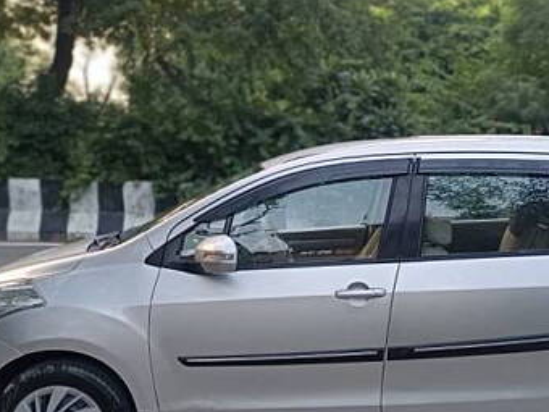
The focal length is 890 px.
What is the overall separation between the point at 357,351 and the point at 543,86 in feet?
26.8

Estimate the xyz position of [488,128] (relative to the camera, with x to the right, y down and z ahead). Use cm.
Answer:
(261, -95, 1067)

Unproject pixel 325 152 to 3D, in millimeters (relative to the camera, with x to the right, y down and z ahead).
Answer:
(252, -264, 4392)

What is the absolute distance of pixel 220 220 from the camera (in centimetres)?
421

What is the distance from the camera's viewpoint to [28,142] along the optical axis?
36.2ft

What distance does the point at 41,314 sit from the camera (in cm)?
413

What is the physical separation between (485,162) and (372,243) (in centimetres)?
68

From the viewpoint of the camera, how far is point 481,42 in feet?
41.0

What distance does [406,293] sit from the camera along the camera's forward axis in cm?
396

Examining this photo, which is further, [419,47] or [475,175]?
[419,47]

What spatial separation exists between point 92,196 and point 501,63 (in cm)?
552

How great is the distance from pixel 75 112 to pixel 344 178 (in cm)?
763

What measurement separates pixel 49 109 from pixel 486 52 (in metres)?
5.79

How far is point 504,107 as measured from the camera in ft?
35.9

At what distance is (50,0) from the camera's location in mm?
10609

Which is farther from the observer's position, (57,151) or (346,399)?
(57,151)

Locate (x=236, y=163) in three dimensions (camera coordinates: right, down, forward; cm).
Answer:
(-45, -50, 1073)

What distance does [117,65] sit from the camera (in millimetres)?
10929

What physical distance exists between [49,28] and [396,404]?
842 centimetres

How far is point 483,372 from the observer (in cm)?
398

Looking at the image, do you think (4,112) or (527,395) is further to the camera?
(4,112)
